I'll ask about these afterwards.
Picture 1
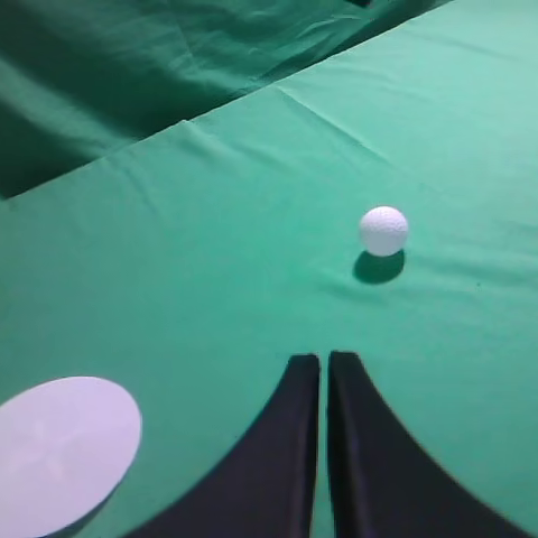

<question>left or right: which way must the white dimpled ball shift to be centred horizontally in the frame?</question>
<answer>left</answer>
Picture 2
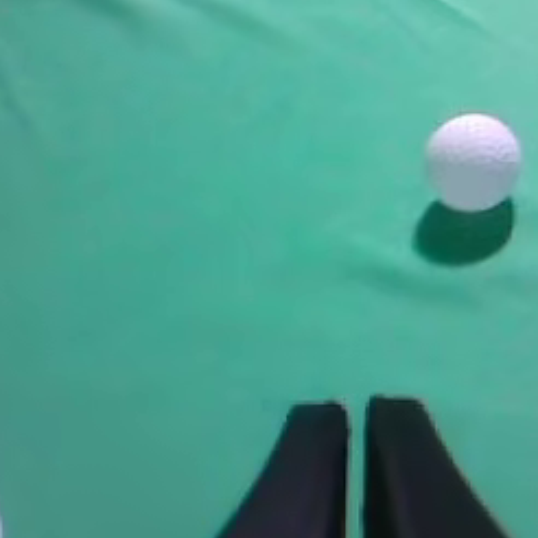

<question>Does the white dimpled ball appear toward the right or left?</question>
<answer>right</answer>
